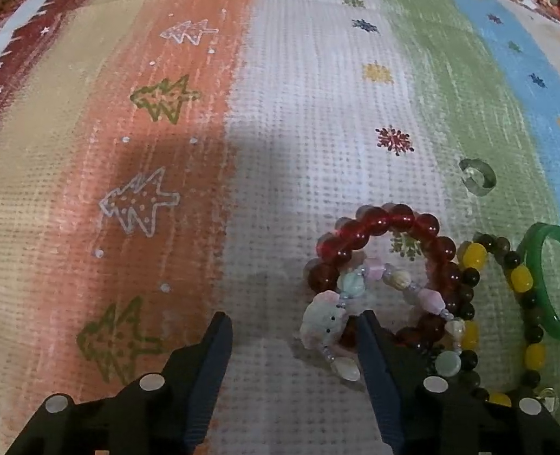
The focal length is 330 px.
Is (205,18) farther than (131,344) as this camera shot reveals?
Yes

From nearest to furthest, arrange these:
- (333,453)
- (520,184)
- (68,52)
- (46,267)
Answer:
1. (333,453)
2. (46,267)
3. (520,184)
4. (68,52)

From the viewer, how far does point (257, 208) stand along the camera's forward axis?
0.496 ft

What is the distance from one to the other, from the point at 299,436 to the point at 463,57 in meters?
0.30

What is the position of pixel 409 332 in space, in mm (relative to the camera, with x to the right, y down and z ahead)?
(54, 44, 128)

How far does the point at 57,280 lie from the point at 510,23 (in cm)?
51.9

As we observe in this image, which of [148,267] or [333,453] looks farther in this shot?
[148,267]

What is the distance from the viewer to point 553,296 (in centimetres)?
14.2

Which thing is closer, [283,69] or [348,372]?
[348,372]

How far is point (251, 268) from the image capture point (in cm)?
13.9

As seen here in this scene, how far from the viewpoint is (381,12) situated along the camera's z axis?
244 millimetres

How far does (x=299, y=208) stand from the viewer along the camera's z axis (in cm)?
15.3

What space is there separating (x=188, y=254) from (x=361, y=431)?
4.05 inches

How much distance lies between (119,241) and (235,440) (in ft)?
0.32

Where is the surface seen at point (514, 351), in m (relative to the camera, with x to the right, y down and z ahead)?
(0.117, 0.061, 0.127)

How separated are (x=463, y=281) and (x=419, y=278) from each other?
24 millimetres

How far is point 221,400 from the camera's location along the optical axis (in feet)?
0.37

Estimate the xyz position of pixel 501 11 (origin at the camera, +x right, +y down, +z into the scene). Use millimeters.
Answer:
(298, -302, 307)

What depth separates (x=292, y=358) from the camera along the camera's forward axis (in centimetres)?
12.3

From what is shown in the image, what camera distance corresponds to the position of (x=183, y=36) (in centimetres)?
20.5

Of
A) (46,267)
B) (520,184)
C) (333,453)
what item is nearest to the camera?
(333,453)

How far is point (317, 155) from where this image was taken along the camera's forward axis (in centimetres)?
16.6

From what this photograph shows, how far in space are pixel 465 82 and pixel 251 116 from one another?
17.2cm
